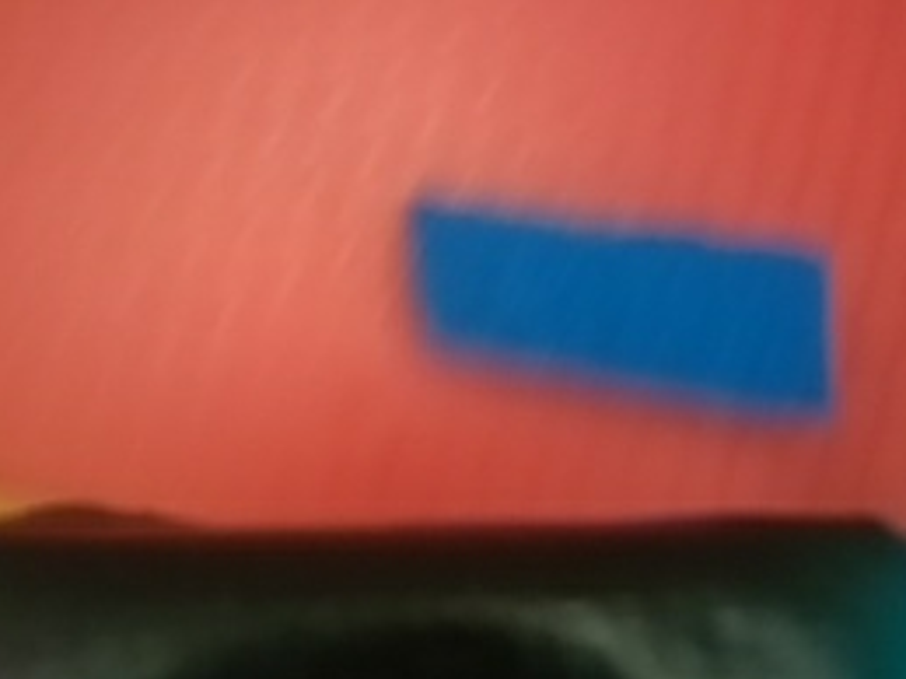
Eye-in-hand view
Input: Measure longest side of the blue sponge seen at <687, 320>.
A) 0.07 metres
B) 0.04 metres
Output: A
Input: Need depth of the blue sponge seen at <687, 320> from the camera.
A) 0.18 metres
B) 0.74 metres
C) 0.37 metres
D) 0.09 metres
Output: A
